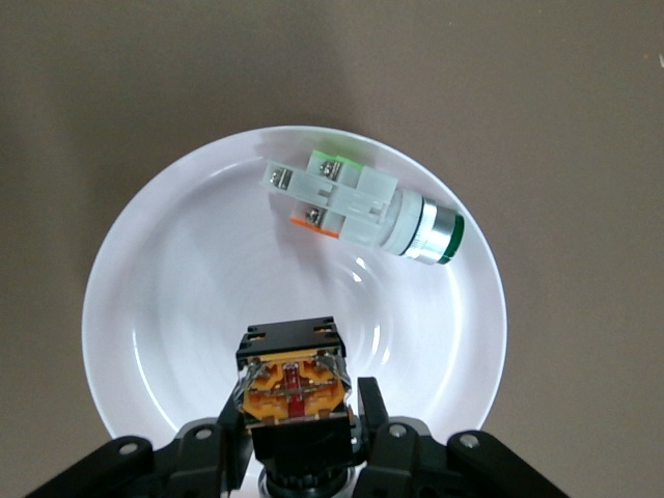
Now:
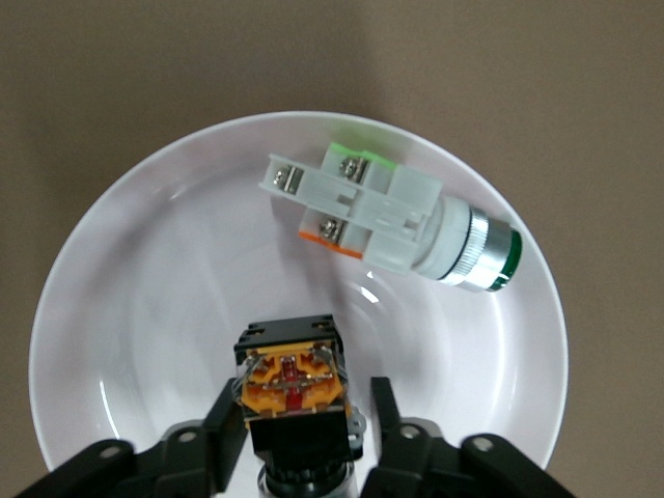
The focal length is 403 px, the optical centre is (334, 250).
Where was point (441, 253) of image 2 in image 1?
[400, 233]
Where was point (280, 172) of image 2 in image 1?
[275, 173]
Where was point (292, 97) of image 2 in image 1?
[283, 113]
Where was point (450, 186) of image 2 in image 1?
[410, 182]
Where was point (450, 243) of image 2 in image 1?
[407, 225]
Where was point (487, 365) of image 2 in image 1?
[446, 328]
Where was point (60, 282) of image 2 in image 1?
[103, 263]
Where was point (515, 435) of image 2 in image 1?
[470, 384]
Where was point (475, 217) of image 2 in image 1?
[426, 205]
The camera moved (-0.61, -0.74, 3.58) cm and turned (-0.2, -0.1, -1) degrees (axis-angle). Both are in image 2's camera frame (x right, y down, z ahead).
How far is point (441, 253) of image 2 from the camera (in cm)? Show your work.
Same point in image 1: (400, 233)
Lens distortion: small
With the camera's turn undone = (400, 233) rotated by (0.2, 0.1, 1) degrees = (401, 233)
Shift in x = 401 - 441 = -40 px
Pixels from centre = 401 - 334 = 67 px
Depth = (focal length · move right - pixels from centre · move ahead) / shift = (403 · (-0.61) - 67 · 3.58) / (-40) = (-245.83 - 239.86) / (-40) = -485.69 / (-40) = 12.1 cm
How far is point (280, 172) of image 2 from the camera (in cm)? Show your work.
Same point in image 1: (275, 173)
Lens distortion: small
With the camera's turn undone = (275, 173) rotated by (0.2, 0.1, 1) degrees = (277, 171)
Shift in x = 277 - 280 = -3 px, too small to triangulate
Estimated depth ≈ 11.3 cm
